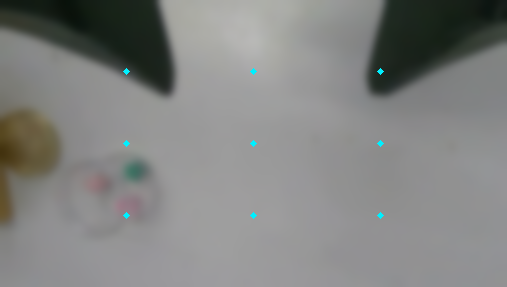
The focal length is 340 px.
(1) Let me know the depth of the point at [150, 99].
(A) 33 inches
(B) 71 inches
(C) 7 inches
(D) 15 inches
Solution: D
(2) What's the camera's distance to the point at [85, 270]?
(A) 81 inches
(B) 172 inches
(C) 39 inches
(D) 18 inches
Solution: D
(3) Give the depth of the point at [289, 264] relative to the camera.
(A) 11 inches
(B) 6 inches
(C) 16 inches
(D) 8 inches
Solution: C
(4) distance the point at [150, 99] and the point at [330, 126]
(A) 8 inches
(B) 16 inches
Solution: A
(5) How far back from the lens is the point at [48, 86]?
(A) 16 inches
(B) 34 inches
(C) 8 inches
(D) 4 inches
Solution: A
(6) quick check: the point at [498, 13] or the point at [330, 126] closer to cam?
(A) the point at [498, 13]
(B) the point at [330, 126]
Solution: A
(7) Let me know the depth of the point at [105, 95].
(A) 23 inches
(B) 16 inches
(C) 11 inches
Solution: B
